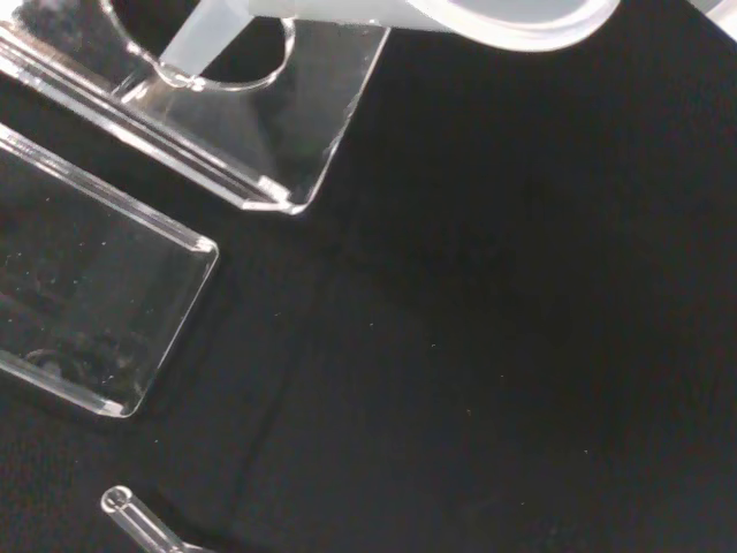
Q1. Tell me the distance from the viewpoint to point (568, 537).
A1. 39.6 cm

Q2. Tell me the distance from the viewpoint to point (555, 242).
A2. 48.4 cm

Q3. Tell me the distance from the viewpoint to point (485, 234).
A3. 45.5 cm

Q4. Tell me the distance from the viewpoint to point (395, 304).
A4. 39.9 cm

